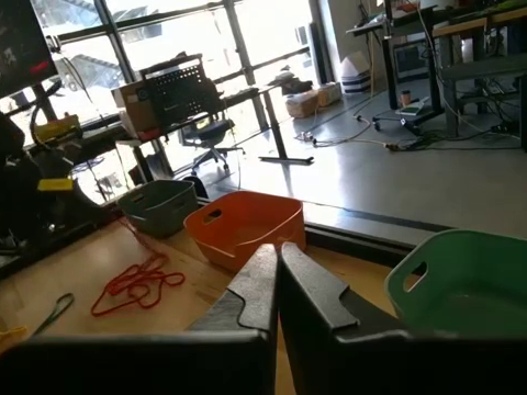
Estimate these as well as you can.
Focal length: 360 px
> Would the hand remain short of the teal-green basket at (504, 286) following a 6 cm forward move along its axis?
yes
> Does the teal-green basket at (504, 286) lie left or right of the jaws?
Easy: right.
